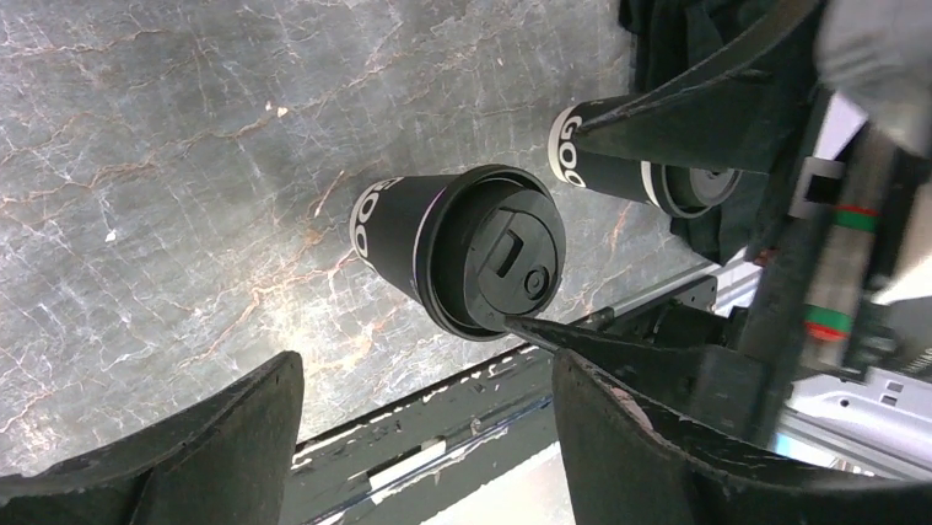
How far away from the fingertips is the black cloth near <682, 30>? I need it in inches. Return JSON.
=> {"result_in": 16.6}
